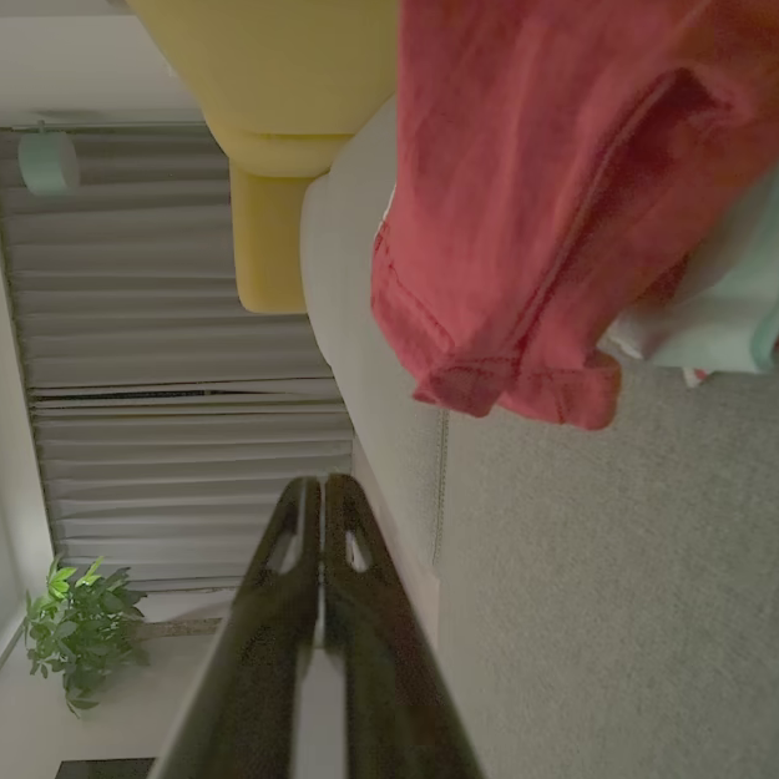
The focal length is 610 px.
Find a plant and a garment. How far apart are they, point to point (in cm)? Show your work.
Plant: at (85, 616), depth ≈ 336.5 cm
Garment: at (622, 74), depth ≈ 11.2 cm
Offset across the image ≈ 166.5 cm
Depth offset = 336.5 - 11.2 = 325.3 cm
Distance = √(offset across the image² + depth offset²) = √(166.5² + 325.3²) = 365.4 cm
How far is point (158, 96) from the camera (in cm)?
257.7
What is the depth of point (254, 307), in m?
2.865
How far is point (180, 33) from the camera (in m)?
0.655
